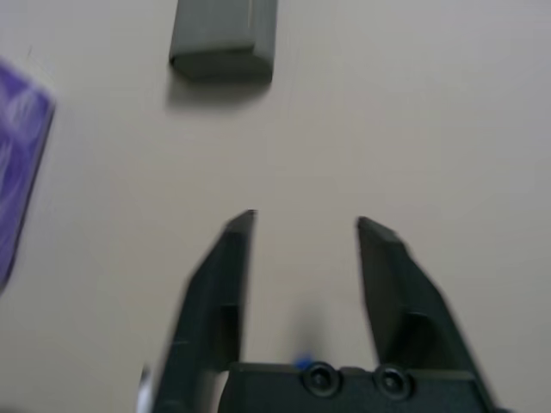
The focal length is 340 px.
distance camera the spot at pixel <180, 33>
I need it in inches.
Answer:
7.4 in
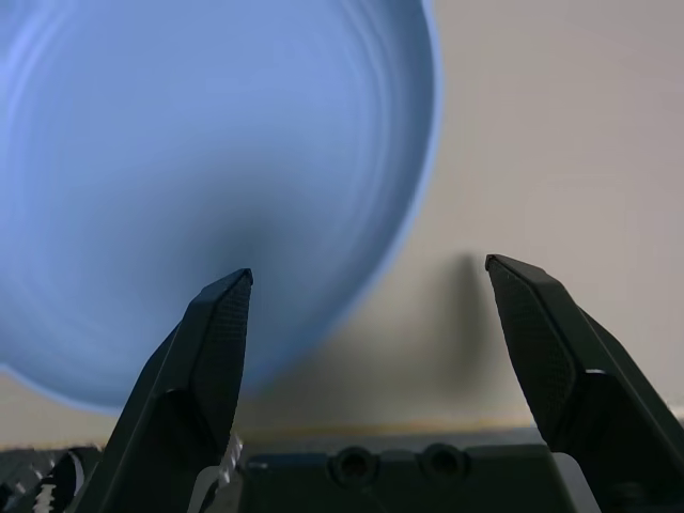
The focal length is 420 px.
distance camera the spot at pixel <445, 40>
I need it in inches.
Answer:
6.4 in
